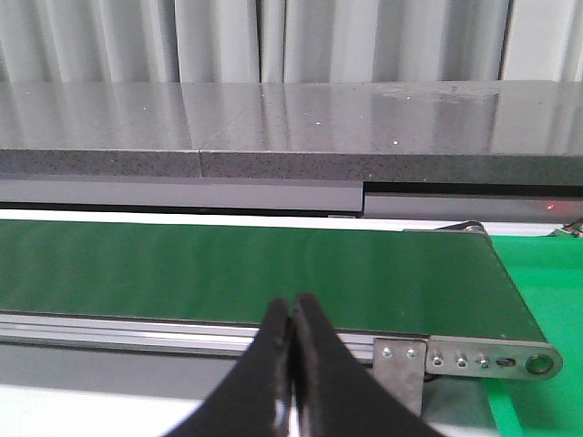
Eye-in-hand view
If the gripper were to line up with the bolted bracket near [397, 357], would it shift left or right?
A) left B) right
B
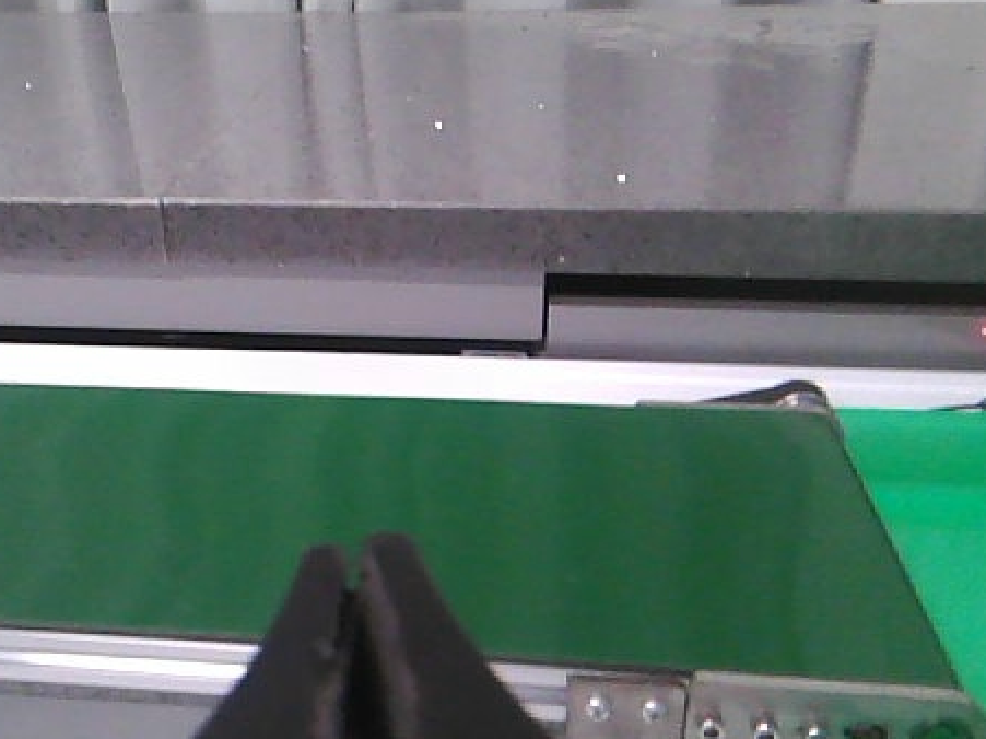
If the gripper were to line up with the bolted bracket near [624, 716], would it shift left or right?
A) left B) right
B
